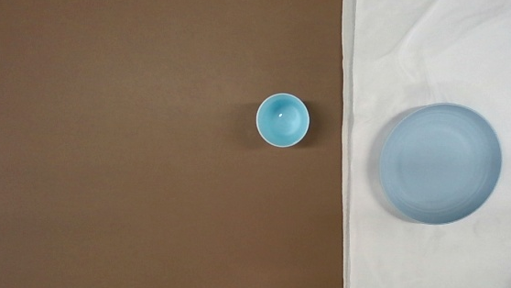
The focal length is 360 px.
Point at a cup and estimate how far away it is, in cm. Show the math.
Location: (283, 120)
Edge pixels: (282, 94), (282, 147)
Size in the image = 147 - 94 = 53 px
Actual size ≈ 8.3 cm
Depth = focal length × actual size / size in the image = 360 × 8.3 / 53 = 56.4 cm
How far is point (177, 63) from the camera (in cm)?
58.0
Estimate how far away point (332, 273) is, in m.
0.636
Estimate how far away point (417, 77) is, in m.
0.568
